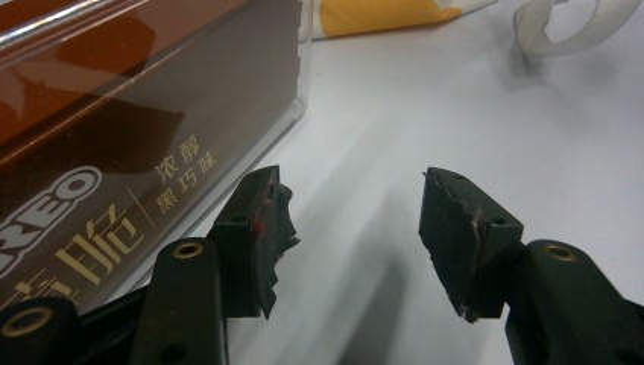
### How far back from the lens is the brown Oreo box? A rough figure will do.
About 8 centimeters

